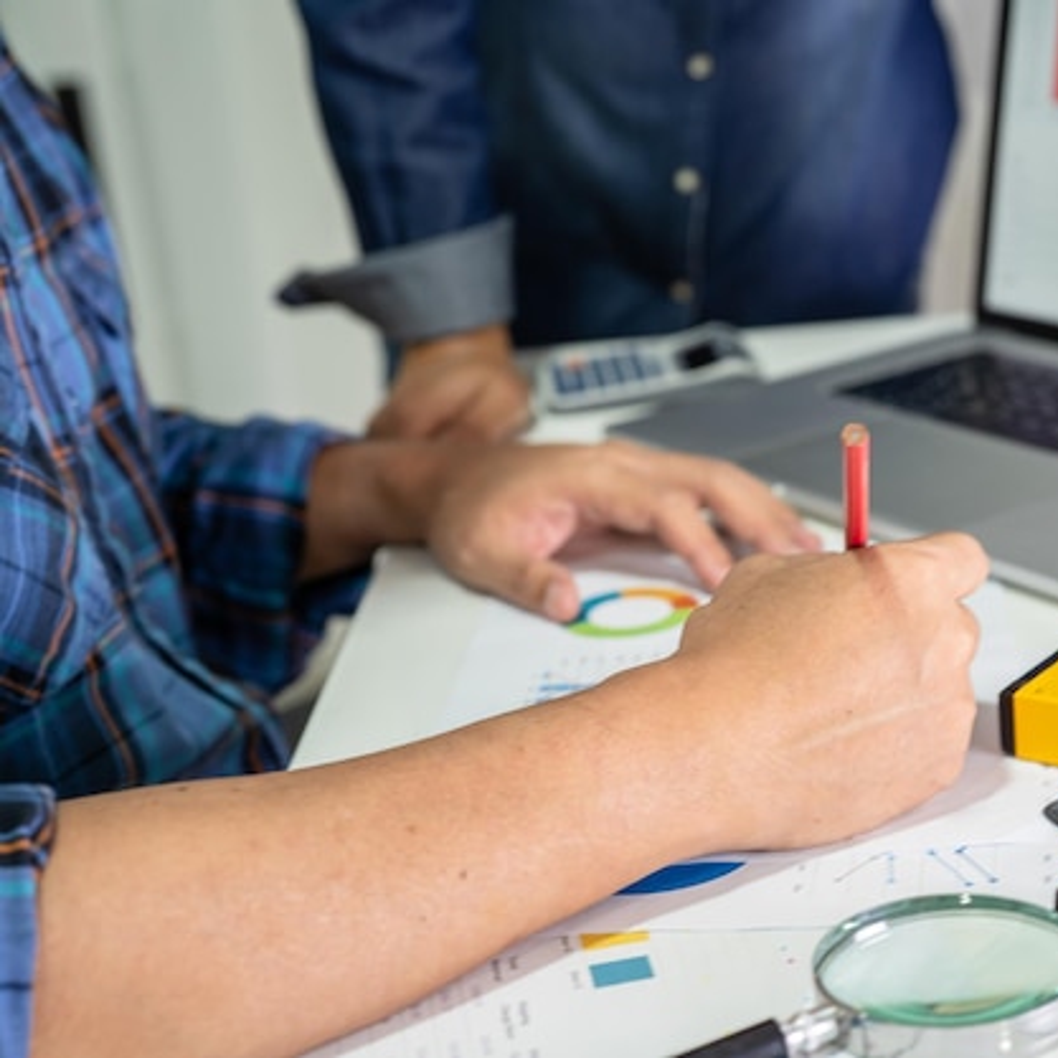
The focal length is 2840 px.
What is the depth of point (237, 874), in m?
0.835
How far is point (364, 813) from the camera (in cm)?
85.6
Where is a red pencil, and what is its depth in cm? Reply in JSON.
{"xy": [856, 485], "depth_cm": 91.9}
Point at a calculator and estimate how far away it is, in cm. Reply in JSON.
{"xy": [640, 369], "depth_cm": 137.0}
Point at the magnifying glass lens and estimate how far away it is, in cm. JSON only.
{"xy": [952, 965], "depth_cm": 83.0}
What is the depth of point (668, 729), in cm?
88.9
